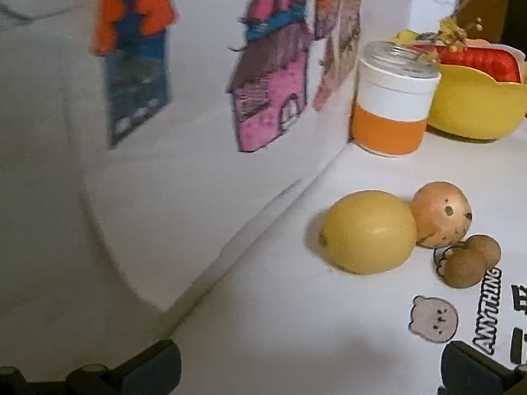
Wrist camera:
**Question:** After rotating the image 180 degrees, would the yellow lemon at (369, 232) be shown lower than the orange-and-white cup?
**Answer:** No

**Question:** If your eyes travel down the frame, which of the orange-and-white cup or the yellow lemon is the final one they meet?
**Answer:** The yellow lemon

